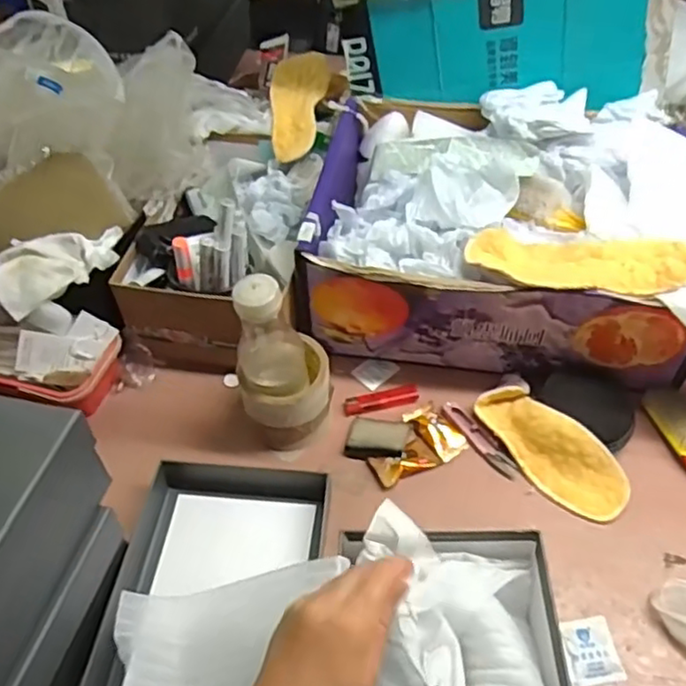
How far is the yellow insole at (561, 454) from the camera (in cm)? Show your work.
Edge pixels: (487, 391), (621, 513)
Real span ≈ 17.5 cm
Span in pixels = sqrt((621 - 487)^2 + (513 - 391)^2) = 181 px
Focal length ≈ 660 px
Distance from the camera = focal length * real span / span in pixels = 660 * 17.5 / 181 = 63.8 cm
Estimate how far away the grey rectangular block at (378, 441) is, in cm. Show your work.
Edge pixels: (346, 436), (407, 443)
Real span ≈ 6.2 cm
Span in pixels = sqrt((407 - 346)^2 + (443 - 436)^2) = 61 px
Distance from the camera = focal length * real span / span in pixels = 660 * 6.2 / 61 = 67.1 cm
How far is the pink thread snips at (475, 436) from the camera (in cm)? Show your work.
Edge pixels: (445, 402), (516, 478)
Real span ≈ 10.4 cm
Span in pixels = sqrt((516 - 445)^2 + (478 - 402)^2) = 104 px
Distance from the camera = focal length * real span / span in pixels = 660 * 10.4 / 104 = 66.0 cm
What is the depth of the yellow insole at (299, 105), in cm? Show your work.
Edge pixels: (308, 52), (279, 162)
Real span ≈ 14.7 cm
Span in pixels = sqrt((308 - 279)^2 + (162 - 52)^2) = 114 px
Distance from the camera = focal length * real span / span in pixels = 660 * 14.7 / 114 = 85.1 cm
